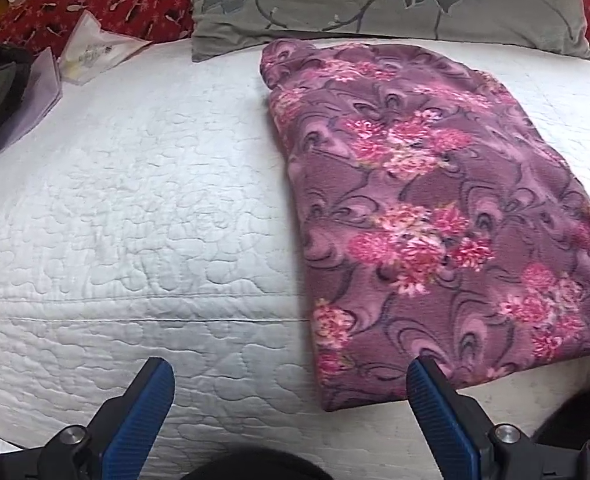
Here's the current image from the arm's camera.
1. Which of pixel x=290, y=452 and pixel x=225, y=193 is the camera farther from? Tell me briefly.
Of pixel x=290, y=452 and pixel x=225, y=193, the one with the larger depth is pixel x=225, y=193.
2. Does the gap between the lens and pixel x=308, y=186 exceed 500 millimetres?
no
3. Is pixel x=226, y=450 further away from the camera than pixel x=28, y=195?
no
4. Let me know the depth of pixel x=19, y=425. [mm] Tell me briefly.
The distance between the lens and pixel x=19, y=425 is 182 millimetres.
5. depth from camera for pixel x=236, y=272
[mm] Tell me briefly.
Pixel x=236, y=272 is at a depth of 216 millimetres.
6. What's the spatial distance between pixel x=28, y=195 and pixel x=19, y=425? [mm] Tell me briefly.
The segment joining pixel x=28, y=195 and pixel x=19, y=425 has a length of 235 millimetres.
